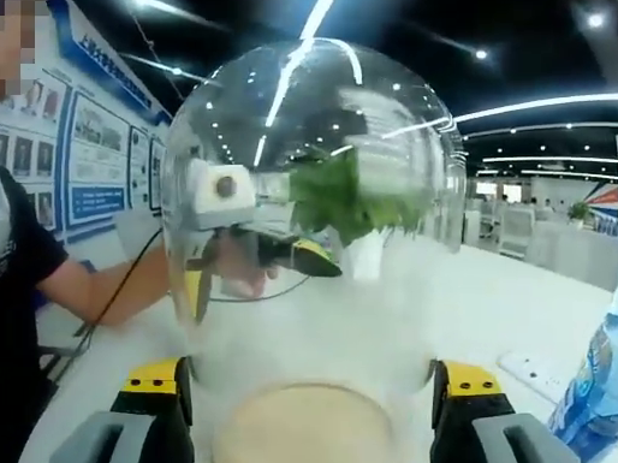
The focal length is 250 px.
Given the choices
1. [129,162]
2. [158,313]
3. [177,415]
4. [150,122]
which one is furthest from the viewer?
[150,122]

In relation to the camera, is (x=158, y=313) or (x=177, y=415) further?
(x=158, y=313)

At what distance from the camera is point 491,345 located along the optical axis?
28.3cm

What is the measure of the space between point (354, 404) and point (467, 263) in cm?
71.6

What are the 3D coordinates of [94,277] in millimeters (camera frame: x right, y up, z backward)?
(-393, -79, -336)

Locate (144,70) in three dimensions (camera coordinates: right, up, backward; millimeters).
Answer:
(-2174, 2160, -2339)

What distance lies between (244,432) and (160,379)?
0.142 m

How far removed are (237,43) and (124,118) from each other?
1.610 m

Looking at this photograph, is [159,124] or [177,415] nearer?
[177,415]

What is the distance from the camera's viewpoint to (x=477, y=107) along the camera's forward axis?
9.944 feet

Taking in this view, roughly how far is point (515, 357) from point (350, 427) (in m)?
0.268

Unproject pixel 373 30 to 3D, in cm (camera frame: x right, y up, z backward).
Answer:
(70.3, 224.1, -210.6)

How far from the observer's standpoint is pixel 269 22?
202.9cm

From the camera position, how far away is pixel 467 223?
3.648 meters

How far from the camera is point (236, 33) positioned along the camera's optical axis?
2.195m

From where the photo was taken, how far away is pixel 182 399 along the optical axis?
0.229 feet

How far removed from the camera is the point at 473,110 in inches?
123.49

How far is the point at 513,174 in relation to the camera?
3907 mm

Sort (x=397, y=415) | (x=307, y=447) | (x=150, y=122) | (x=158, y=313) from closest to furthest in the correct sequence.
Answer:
(x=307, y=447) → (x=397, y=415) → (x=158, y=313) → (x=150, y=122)

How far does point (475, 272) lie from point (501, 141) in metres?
4.824

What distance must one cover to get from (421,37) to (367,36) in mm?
626

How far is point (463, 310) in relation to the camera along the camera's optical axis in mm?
409

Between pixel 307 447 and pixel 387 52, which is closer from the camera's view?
pixel 307 447
